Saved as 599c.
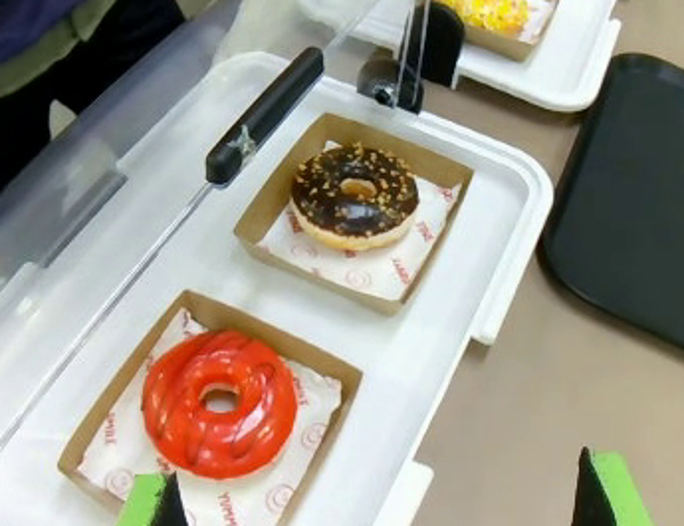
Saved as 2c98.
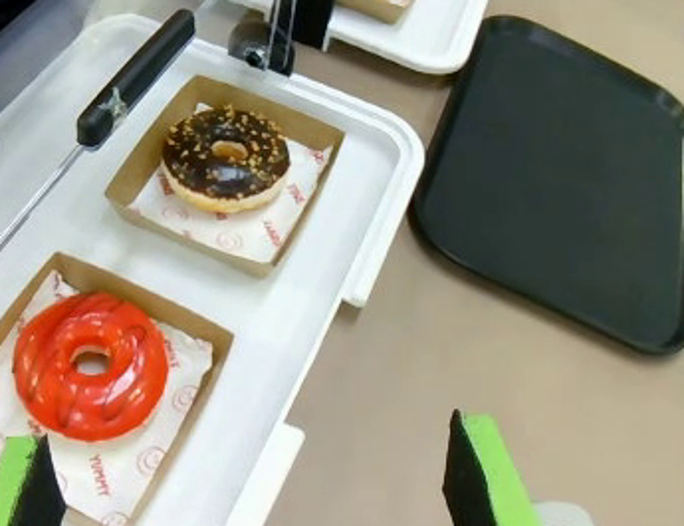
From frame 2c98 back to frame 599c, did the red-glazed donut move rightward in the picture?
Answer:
yes
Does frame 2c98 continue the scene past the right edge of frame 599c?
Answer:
yes
